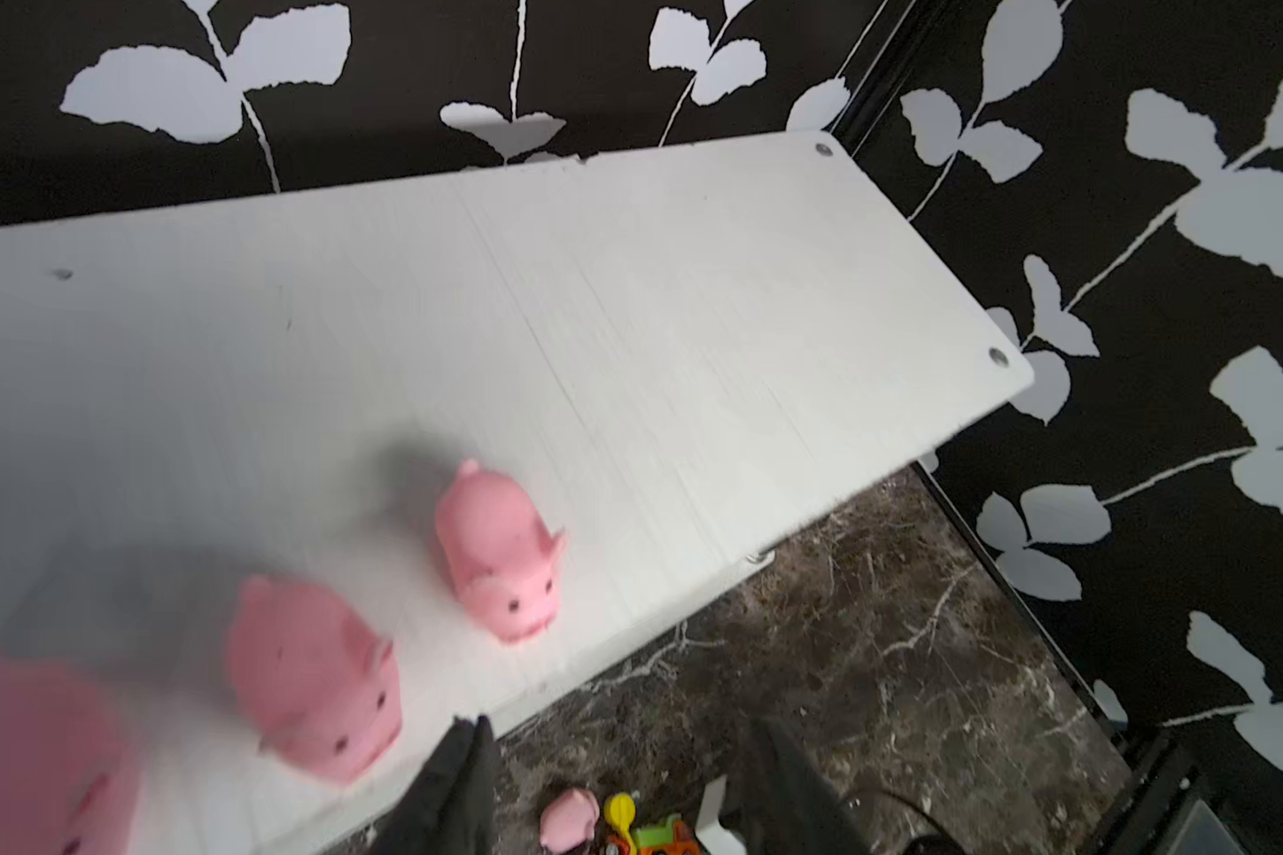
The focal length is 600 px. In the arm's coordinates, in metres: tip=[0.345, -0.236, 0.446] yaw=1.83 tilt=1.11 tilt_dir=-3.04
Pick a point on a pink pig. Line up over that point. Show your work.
Pink pig: at (311, 669)
Spot straight below the gripper: (529, 793)
Offset right in the image: about -0.057 m
Offset up in the image: about 0.020 m
Image right, in the arm's axes = (cos(yaw), sin(yaw)) = (cos(1.83), sin(1.83)) = (-0.256, 0.967)
Image up, in the arm's axes = (-sin(yaw), cos(yaw)) = (-0.967, -0.256)
Move = offset right * image right + offset up * image up = -0.057 * (-0.256, 0.967) + 0.020 * (-0.967, -0.256) = (-0.005, -0.060) m
New position = tip + move = (0.345, -0.236) + (-0.005, -0.060) = (0.340, -0.296) m
Distance to move = sqrt((-0.005)^2 + (-0.060)^2) = 0.060 m
Lined up before the move (within 0.02 m)? 0.060 >= 0.02, so no
